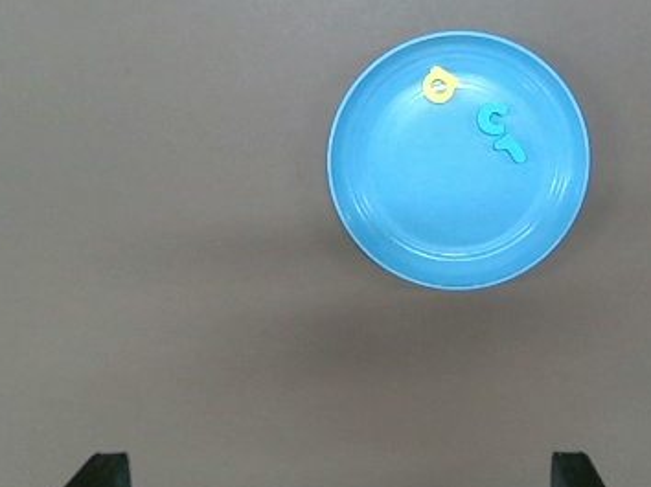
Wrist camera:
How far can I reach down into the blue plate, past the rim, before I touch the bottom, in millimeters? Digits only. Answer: 19
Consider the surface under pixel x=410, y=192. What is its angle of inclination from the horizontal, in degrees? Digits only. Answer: 3
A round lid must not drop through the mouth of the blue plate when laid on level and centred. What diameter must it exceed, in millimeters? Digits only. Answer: 185
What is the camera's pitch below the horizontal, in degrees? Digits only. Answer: 74
